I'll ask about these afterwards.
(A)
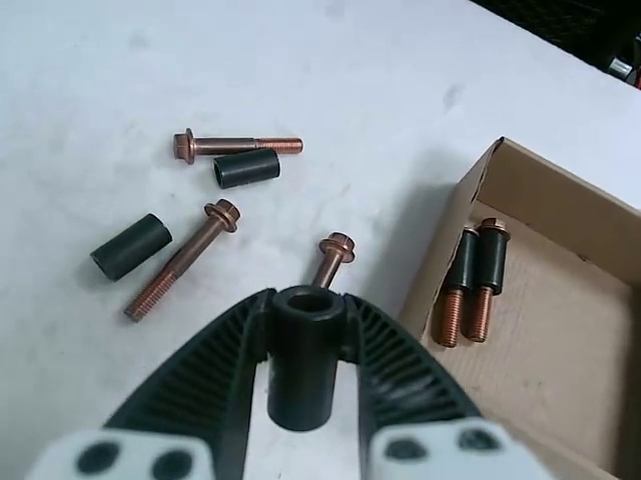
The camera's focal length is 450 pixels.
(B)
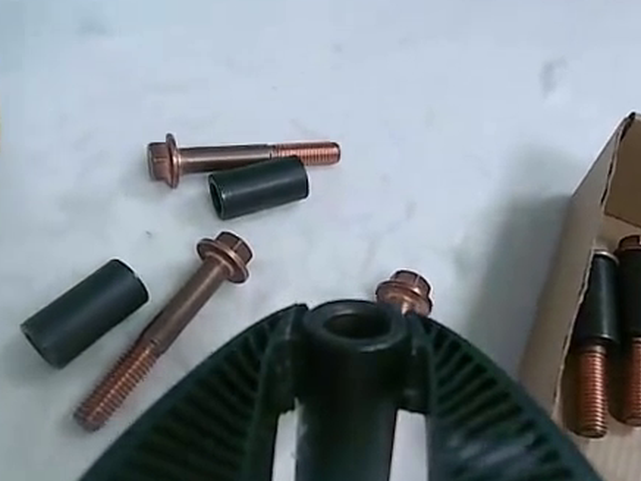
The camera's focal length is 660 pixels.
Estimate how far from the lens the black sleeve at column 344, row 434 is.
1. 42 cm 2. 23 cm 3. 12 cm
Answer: 3.
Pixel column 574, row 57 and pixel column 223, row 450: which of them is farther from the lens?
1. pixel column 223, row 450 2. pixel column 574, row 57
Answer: 2.
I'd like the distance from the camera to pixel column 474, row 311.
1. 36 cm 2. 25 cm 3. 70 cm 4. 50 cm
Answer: 2.
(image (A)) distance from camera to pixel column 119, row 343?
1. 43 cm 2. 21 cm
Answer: 2.
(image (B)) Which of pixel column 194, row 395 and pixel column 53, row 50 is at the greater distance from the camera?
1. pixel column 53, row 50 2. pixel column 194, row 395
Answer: 1.
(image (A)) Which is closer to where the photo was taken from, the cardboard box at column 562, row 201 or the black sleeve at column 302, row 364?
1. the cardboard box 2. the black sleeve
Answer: 2.
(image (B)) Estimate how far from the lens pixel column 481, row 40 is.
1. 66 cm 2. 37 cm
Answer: 2.
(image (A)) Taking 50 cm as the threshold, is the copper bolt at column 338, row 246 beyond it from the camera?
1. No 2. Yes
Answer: 1.
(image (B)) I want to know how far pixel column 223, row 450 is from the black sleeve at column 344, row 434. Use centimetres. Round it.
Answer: 3 cm
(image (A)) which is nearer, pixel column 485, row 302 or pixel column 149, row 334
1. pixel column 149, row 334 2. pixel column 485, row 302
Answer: 1.
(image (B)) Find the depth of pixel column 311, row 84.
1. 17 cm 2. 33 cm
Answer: 2.
